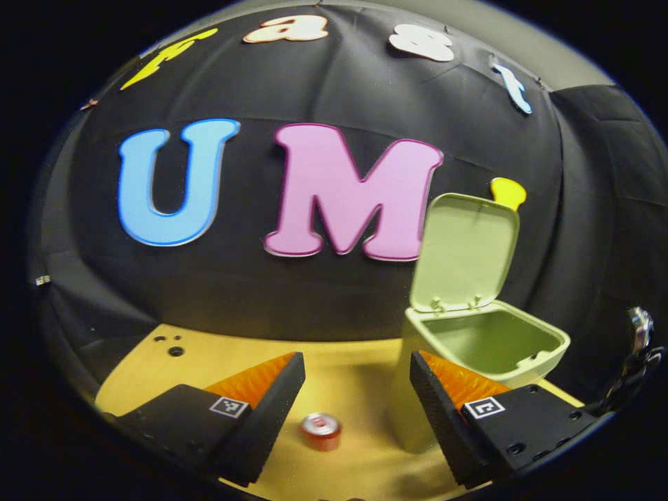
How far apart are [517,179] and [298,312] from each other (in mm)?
728

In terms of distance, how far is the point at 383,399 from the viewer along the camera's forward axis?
376 millimetres

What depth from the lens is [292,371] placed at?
121mm

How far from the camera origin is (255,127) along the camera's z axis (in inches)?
14.54

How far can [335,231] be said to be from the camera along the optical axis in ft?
1.449

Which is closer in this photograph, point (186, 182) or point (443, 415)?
point (443, 415)

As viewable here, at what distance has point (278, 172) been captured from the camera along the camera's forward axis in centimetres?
40.3

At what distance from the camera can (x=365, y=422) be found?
30.7cm

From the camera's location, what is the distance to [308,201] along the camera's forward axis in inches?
16.58

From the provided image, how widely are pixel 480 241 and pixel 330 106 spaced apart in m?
0.409

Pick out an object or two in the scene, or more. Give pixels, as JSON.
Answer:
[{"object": "bin", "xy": [489, 344]}, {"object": "pop can", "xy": [320, 430]}]

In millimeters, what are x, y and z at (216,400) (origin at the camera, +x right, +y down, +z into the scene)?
(-56, 75, 68)

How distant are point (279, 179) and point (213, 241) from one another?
200 mm

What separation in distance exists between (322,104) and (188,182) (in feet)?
1.084

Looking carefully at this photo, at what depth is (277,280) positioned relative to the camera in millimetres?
470

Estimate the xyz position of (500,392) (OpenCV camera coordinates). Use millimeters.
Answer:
(82, 82, 66)

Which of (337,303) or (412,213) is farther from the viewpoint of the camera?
(337,303)

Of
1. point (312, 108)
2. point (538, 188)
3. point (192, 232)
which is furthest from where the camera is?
point (538, 188)
